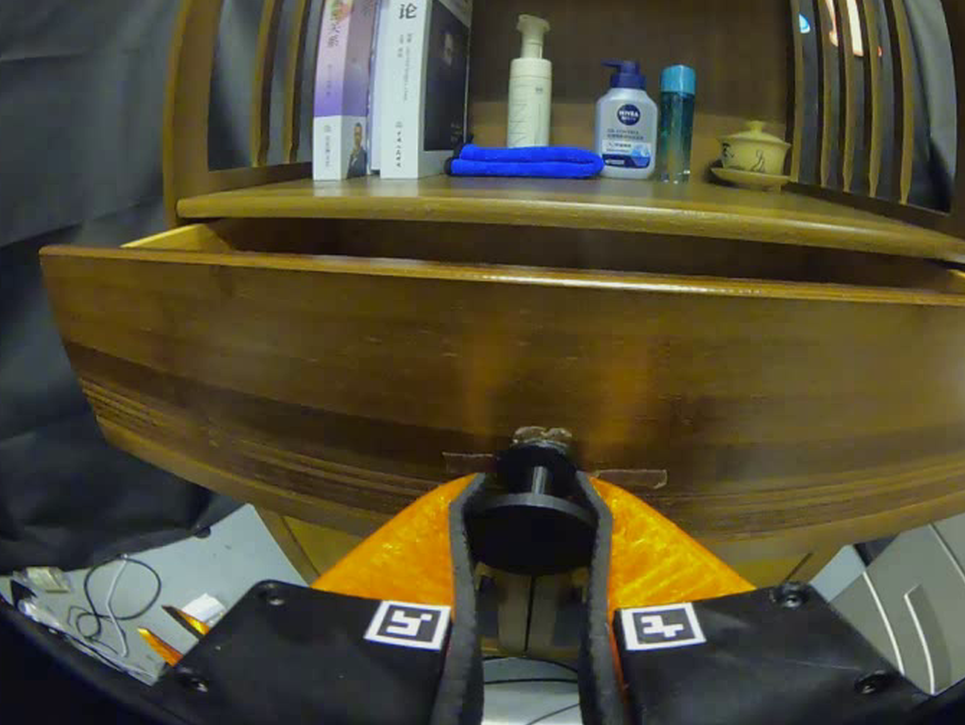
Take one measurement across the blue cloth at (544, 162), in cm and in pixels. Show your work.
Real size ≈ 13.3 cm
Opposite edges: (450, 161), (604, 163)
Size in the image = sqrt((604 - 450)^2 + (163 - 161)^2) = 154 px
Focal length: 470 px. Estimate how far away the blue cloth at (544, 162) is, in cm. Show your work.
Distance from the camera = focal length * real size / size in the image = 470 * 13.3 / 154 = 40.6 cm
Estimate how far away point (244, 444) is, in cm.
16.0
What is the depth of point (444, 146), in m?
0.42
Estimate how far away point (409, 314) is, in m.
0.14
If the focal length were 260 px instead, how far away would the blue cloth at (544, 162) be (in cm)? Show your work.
Distance from the camera = focal length * real size / size in the image = 260 * 13.3 / 154 = 22.5 cm
